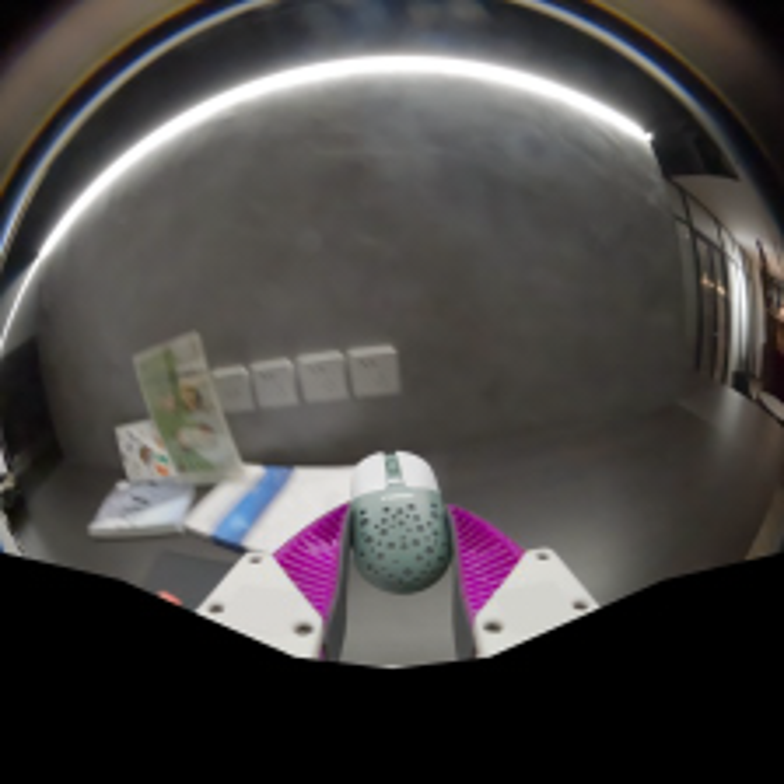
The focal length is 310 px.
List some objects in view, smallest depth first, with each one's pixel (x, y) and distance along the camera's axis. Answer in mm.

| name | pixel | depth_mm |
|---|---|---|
| white printed box | [145, 456] | 577 |
| white wall socket | [232, 386] | 584 |
| white wall socket | [274, 383] | 588 |
| white wall socket | [323, 376] | 590 |
| white wall socket | [372, 372] | 593 |

